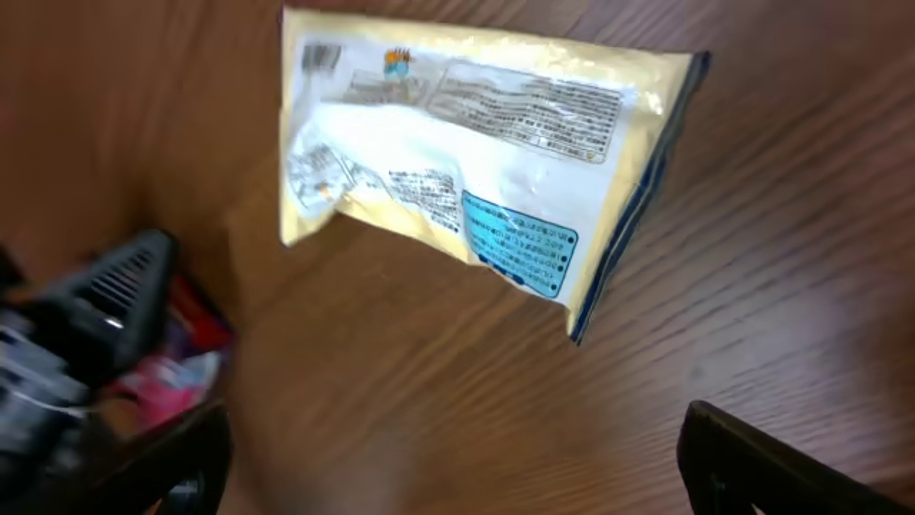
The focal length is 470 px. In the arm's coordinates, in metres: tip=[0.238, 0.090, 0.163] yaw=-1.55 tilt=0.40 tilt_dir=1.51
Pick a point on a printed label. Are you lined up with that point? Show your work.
Printed label: pixel (525, 245)
Where the gripper would land: (570, 226)
Gap right in the picture ≈ -0.019 m
Gap up in the picture ≈ -0.010 m
Picture right, in the arm's axes = (cos(yaw), sin(yaw)) = (cos(-1.55), sin(-1.55)) = (0.021, -1.000)
Picture up, in the arm's axes = (-sin(yaw), cos(yaw)) = (1.000, 0.021)
Move = gap right × picture right + gap up × picture up = -0.019 × (0.021, -1.000) + (-0.010) × (1.000, 0.021) = (-0.010, 0.019) m
New position = tip + move = (0.238, 0.090) + (-0.010, 0.019) = (0.228, 0.109) m
Distance to move = √((-0.010)² + 0.019²) = 0.021 m
Lined up (within 0.02 m)? 0.021 ≥ 0.02, so no
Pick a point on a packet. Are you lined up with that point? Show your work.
Packet: pixel (481, 138)
Where the gripper would land: (570, 226)
Gap right in the picture ≈ -0.045 m
Gap up in the picture ≈ 0.037 m
Picture right, in the arm's axes = (cos(yaw), sin(yaw)) = (cos(-1.55), sin(-1.55)) = (0.021, -1.000)
Picture up, in the arm's axes = (-sin(yaw), cos(yaw)) = (1.000, 0.021)
Move = gap right × picture right + gap up × picture up = -0.045 × (0.021, -1.000) + 0.037 × (1.000, 0.021) = (0.036, 0.046) m
New position = tip + move = (0.238, 0.090) + (0.036, 0.046) = (0.274, 0.136) m
Distance to move = √(0.036² + 0.046²) = 0.058 m
Lined up (within 0.02 m)? 0.058 ≥ 0.02, so no
